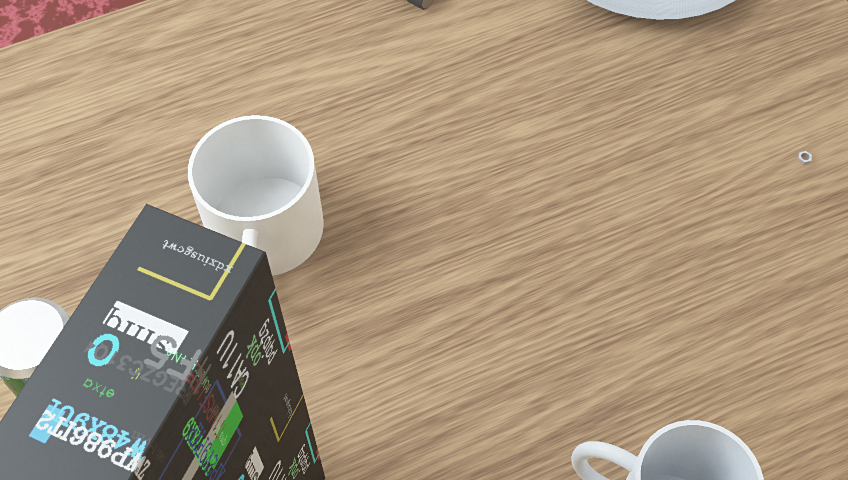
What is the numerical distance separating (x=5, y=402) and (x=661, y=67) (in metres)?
0.58

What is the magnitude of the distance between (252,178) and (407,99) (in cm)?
14.5

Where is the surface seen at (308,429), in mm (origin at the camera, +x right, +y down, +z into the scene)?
(-69, 112, 651)

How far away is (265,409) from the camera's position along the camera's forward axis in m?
0.55

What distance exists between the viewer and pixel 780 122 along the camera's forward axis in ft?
2.92

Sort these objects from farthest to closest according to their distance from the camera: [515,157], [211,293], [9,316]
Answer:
[515,157] → [9,316] → [211,293]

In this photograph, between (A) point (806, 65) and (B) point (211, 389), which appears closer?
(B) point (211, 389)

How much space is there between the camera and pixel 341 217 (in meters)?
0.85

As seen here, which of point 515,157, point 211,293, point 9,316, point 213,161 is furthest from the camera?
point 515,157

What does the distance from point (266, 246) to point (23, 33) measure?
4.192ft

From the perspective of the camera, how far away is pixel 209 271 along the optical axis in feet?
1.52

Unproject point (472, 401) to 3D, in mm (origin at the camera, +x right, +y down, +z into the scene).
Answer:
(34, 114, 772)

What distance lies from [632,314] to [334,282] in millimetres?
221

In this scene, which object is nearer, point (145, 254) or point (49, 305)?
point (145, 254)

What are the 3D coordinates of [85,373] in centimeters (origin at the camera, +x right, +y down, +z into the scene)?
(-13.6, 5.4, 44.1)

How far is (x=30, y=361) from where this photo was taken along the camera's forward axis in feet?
2.11

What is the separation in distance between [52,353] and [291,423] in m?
0.19

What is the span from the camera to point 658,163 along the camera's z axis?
2.857 feet

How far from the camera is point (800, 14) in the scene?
0.95 metres

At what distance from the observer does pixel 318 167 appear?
870 millimetres

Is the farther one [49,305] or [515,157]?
[515,157]

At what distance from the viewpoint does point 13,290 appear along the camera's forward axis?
816 millimetres

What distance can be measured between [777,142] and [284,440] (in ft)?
1.61
